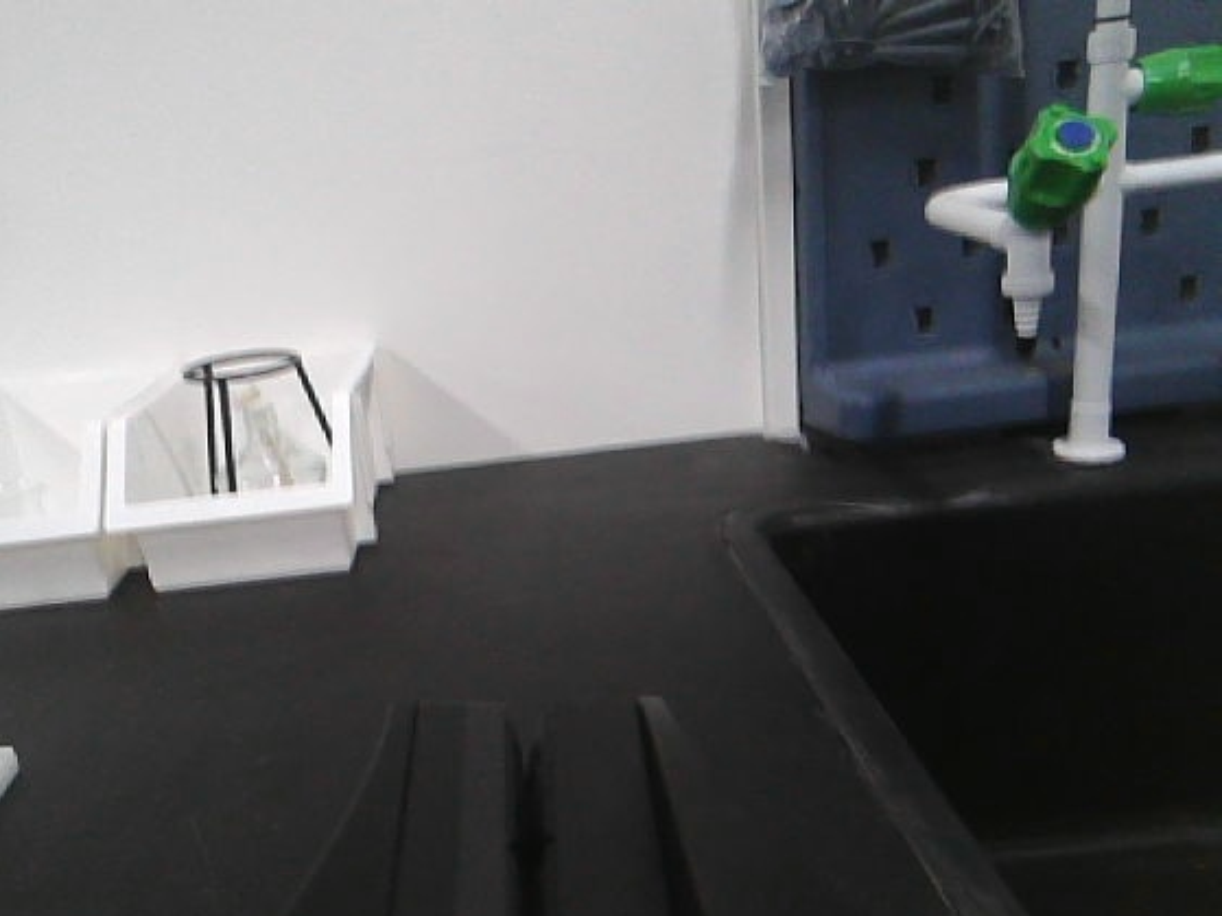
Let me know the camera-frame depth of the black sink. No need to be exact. approximately 0.75 meters
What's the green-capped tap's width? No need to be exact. approximately 0.04 meters
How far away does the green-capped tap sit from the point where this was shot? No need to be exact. approximately 0.51 meters
